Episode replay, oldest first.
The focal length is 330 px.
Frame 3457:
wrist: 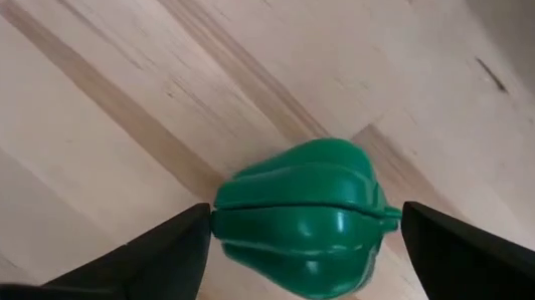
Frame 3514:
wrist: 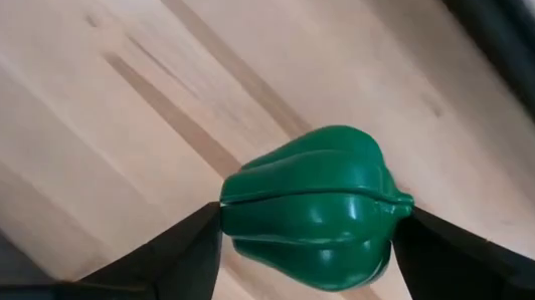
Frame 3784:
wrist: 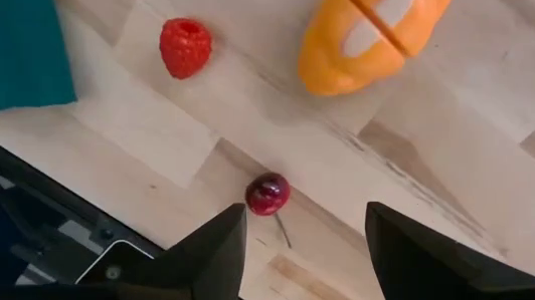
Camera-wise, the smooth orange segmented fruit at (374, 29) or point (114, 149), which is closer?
the smooth orange segmented fruit at (374, 29)
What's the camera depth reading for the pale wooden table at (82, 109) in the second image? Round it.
18cm
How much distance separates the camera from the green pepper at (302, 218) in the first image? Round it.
9cm
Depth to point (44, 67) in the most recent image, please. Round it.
16cm
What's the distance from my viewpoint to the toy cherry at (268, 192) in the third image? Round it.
17cm
